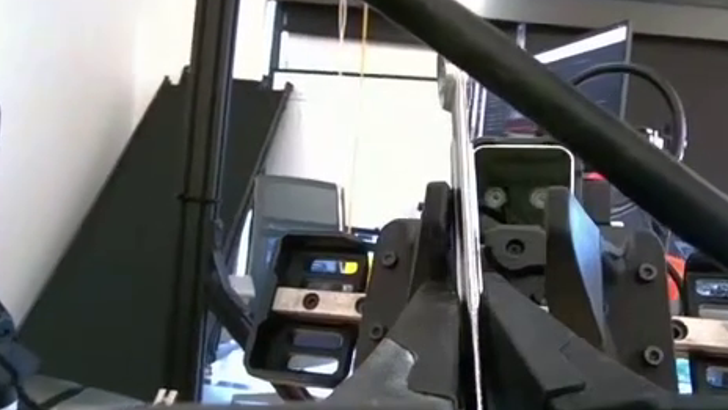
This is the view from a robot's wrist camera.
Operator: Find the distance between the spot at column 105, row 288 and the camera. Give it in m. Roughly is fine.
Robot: Approximately 2.7 meters.
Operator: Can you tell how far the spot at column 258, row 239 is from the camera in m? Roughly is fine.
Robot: Approximately 2.5 meters.
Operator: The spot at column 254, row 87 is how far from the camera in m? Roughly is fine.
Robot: Approximately 2.8 meters.
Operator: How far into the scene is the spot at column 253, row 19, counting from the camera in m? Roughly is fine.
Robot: Approximately 3.1 meters.
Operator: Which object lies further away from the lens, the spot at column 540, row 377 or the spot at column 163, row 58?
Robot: The spot at column 163, row 58.
